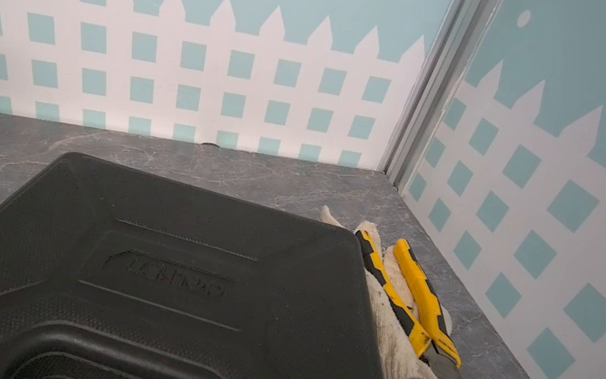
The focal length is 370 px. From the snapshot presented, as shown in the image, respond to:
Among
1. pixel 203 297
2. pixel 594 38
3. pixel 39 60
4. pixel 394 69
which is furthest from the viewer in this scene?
pixel 394 69

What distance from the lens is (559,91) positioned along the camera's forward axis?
388 mm

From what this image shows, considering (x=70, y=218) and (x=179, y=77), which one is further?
(x=179, y=77)

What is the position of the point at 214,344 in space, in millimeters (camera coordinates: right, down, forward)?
(-41, 67, 163)

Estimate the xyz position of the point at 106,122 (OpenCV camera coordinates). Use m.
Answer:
(-0.263, -0.085, 0.450)

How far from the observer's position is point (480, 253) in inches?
17.38

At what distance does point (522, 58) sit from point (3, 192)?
513mm

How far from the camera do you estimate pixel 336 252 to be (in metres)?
0.251

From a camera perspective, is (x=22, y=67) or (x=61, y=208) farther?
(x=22, y=67)

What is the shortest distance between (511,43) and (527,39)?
0.018 meters

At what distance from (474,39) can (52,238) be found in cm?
48.5

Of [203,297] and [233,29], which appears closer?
[203,297]

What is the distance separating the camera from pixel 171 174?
1.243 feet

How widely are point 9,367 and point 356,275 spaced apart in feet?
0.613

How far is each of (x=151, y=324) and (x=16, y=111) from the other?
422 millimetres

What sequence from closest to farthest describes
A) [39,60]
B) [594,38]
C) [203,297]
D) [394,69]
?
[203,297] → [594,38] → [39,60] → [394,69]

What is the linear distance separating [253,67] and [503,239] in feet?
1.063

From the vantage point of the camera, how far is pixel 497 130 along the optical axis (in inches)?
17.46

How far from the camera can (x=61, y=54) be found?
39.9cm

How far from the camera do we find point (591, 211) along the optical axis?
35.0cm

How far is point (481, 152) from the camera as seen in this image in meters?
0.461

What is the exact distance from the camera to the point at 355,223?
41.6 centimetres

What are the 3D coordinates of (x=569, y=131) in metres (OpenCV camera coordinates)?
(0.219, -0.045, 0.375)
